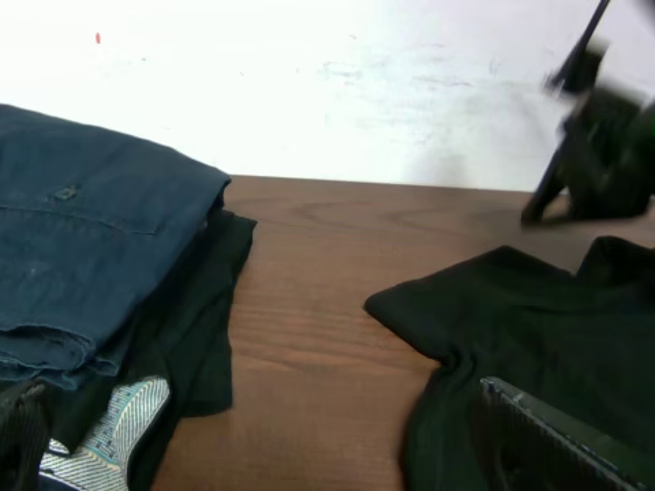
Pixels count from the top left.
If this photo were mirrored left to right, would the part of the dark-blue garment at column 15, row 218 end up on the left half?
No
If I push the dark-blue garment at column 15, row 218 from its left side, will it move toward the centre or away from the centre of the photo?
Toward the centre
